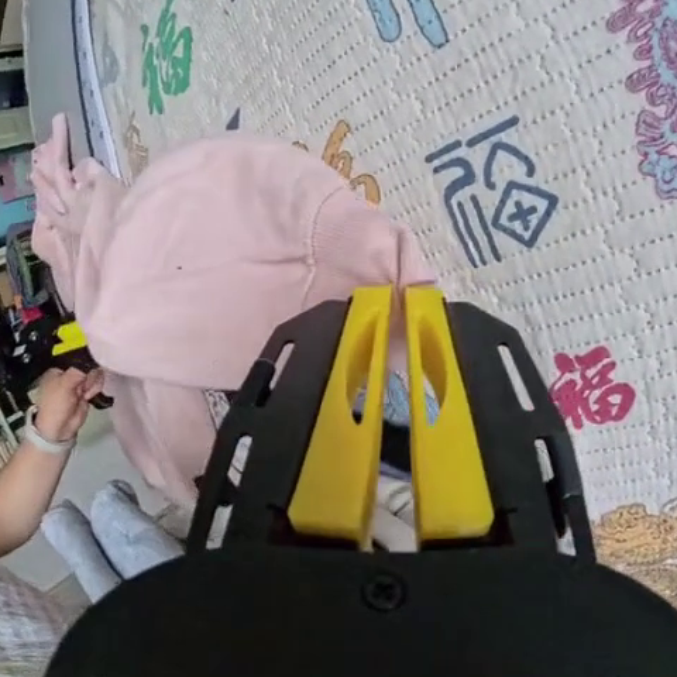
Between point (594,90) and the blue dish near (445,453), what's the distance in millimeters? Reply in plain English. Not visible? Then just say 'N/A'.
N/A
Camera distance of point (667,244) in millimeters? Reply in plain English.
Roughly 165 millimetres from the viewpoint.
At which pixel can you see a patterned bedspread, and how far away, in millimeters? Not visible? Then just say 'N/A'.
(614,13), 126 millimetres
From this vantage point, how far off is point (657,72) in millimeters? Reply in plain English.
Roughly 128 millimetres.
